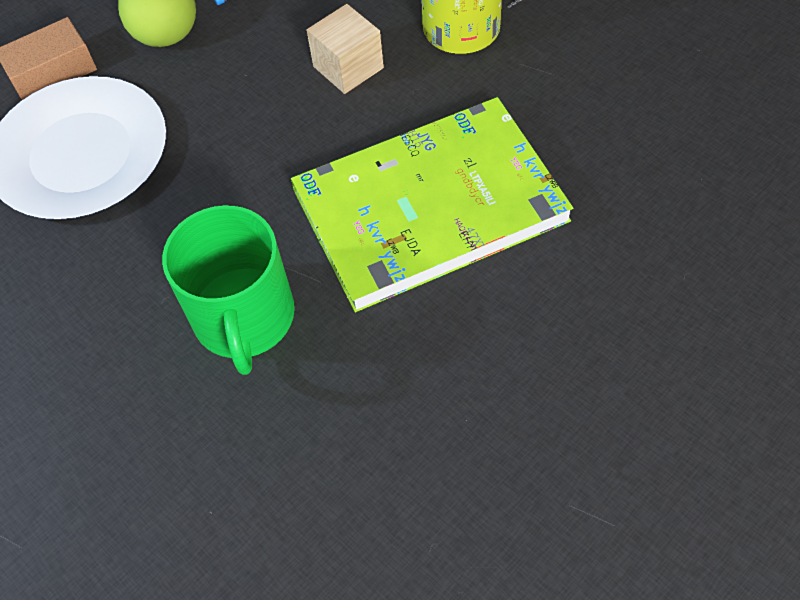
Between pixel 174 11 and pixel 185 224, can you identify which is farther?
pixel 174 11

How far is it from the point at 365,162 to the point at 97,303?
10.38 inches

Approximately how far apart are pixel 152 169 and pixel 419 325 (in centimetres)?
29.1

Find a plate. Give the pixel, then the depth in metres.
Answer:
(78, 147), 0.915 metres

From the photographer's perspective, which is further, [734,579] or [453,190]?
[453,190]

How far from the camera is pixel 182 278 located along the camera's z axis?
0.783 meters

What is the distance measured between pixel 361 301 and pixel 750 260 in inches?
12.98

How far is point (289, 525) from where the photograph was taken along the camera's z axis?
0.725m

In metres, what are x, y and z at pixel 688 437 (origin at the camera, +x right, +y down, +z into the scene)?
(0.221, 0.105, 0.742)

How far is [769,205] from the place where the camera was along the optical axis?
844 mm

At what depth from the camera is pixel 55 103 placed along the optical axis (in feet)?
3.070

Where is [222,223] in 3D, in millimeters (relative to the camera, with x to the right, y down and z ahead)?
(-142, -61, 777)

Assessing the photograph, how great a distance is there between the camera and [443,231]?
0.825 meters

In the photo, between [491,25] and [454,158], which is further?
[491,25]

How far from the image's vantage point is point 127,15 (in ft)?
3.065

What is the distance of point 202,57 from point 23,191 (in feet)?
0.729

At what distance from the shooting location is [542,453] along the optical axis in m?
0.742

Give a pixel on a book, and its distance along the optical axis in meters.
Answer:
[429, 202], 0.841 meters

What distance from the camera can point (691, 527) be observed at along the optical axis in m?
0.707
